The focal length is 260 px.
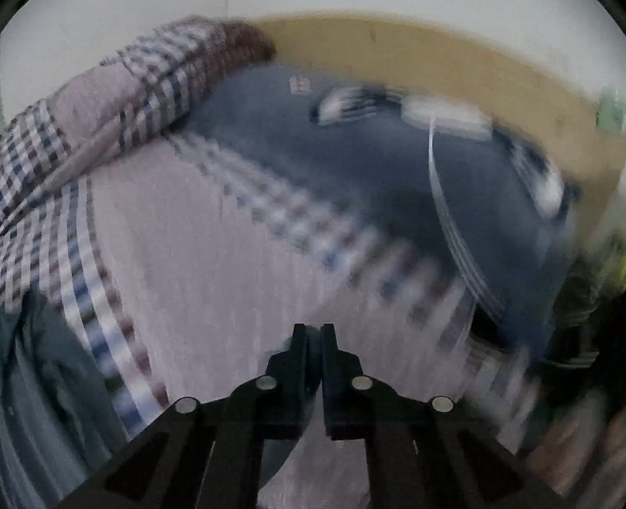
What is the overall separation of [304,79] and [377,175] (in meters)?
0.38

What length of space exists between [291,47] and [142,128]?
52.5 cm

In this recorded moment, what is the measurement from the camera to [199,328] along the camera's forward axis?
25.7 centimetres

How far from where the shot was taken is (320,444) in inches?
6.72

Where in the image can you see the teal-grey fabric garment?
[24, 395]

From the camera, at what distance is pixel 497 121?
1.316 ft

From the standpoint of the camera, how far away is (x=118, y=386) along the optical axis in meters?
0.19

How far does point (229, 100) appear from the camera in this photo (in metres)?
0.58

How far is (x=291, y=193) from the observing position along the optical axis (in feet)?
1.45

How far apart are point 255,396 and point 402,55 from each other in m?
0.70

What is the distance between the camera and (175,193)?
0.42m

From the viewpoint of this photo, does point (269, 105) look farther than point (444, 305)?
Yes

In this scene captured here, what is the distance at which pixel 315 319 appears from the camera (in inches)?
10.77

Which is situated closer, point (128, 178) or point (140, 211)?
point (140, 211)

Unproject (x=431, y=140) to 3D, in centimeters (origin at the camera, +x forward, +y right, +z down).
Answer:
(28.6, 15.1, -14.7)

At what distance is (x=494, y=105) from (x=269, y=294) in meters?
0.58

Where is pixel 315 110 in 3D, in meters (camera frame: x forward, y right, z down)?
(0.423, 0.005, -0.262)

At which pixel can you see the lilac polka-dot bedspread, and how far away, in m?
(215, 260), 0.329 m

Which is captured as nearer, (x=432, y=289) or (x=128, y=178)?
(x=432, y=289)
